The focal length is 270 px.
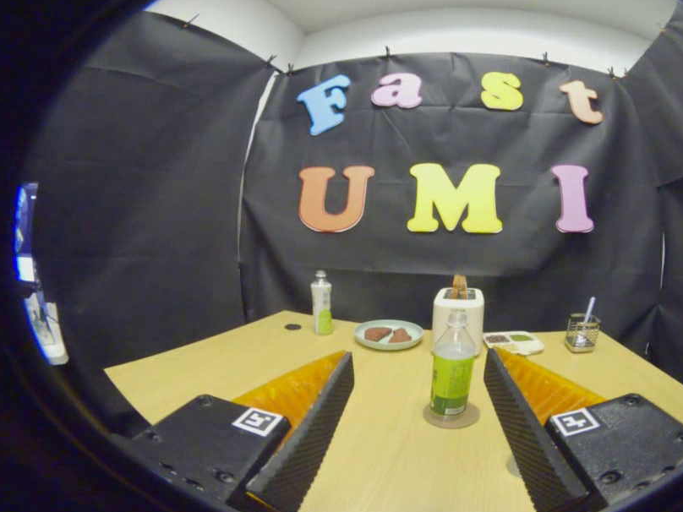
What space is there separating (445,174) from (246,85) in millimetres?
996

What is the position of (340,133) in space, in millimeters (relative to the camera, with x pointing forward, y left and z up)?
(1008, 36, 564)

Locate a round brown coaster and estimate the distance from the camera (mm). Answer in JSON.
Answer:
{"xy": [451, 417], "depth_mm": 324}

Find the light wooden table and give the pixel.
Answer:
(390, 460)

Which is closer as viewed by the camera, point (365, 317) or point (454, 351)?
point (454, 351)

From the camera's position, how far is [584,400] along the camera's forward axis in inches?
2.28

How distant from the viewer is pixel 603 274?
630 millimetres

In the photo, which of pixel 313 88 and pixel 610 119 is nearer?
pixel 610 119

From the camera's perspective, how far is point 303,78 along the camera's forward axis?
1.084m

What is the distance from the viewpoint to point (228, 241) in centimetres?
102.2

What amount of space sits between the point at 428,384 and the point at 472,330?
184 mm

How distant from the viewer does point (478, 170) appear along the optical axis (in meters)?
0.814

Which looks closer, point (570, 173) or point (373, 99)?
point (570, 173)

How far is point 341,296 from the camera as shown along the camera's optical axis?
994mm

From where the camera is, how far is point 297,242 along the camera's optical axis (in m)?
1.050

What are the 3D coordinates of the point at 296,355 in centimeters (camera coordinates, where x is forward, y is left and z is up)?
(61.3, 12.3, -26.8)

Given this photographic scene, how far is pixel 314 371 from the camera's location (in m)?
0.126

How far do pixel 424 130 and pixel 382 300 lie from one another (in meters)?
0.726

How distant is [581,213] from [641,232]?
1.008ft
